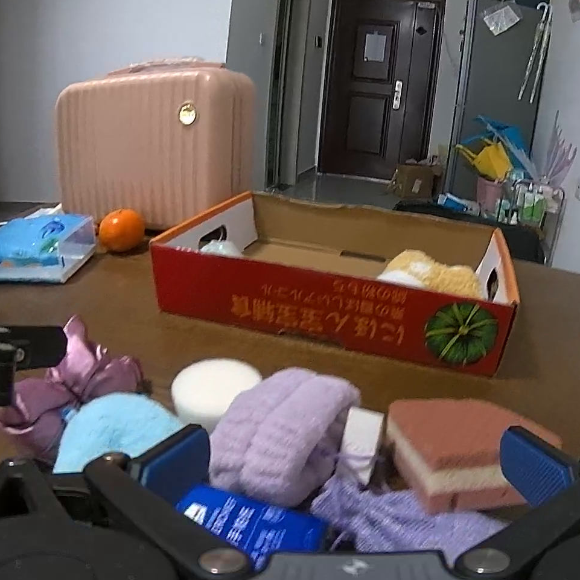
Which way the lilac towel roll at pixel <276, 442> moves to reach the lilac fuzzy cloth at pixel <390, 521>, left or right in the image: right.
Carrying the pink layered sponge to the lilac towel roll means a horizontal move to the left in the frame.
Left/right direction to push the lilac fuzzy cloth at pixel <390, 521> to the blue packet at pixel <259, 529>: left.
